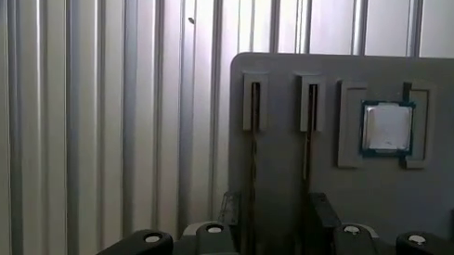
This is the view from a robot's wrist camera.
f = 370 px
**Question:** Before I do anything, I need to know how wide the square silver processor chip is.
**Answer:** 3.2 cm

